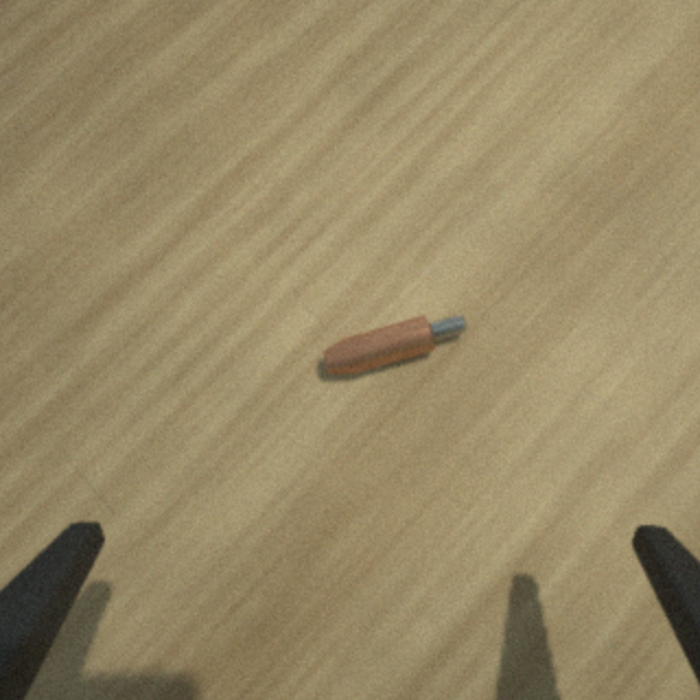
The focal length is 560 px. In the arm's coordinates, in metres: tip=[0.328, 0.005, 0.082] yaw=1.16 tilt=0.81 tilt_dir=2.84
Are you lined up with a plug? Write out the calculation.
Plug: pixel (390, 344)
Spot straight below the gripper: (391, 530)
Offset right in the picture ≈ 0.001 m
Offset up in the picture ≈ 0.053 m
Picture right, in the arm's axes = (cos(yaw), sin(yaw)) = (cos(1.16), sin(1.16)) = (0.399, 0.917)
Picture up, in the arm's axes = (-sin(yaw), cos(yaw)) = (-0.917, 0.399)
Move = offset right × picture right + offset up × picture up = 0.001 × (0.399, 0.917) + 0.053 × (-0.917, 0.399) = (-0.048, 0.022) m
Target = tip + move = (0.328, 0.005) + (-0.048, 0.022) = (0.280, 0.027) m
Length of the move = √((-0.048)² + 0.022²) = 0.053 m
Lined up (within 0.02 m)? 0.053 ≥ 0.02, so no
